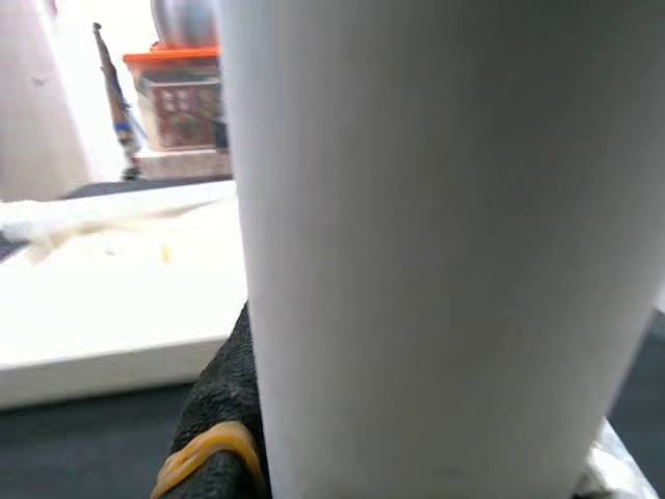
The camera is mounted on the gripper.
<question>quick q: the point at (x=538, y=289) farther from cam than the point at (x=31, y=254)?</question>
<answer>Nope.</answer>
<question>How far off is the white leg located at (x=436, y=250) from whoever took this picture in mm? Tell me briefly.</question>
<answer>The white leg located at (x=436, y=250) appears at a camera distance of 46mm.</answer>
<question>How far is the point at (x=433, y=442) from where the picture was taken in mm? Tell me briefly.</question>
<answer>From where the picture was taken, the point at (x=433, y=442) is about 56mm away.</answer>
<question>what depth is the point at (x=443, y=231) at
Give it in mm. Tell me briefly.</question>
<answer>Relative to the camera, the point at (x=443, y=231) sits at a depth of 45mm.</answer>
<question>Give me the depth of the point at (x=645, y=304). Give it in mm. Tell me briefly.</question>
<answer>The point at (x=645, y=304) has a depth from the camera of 53mm.</answer>
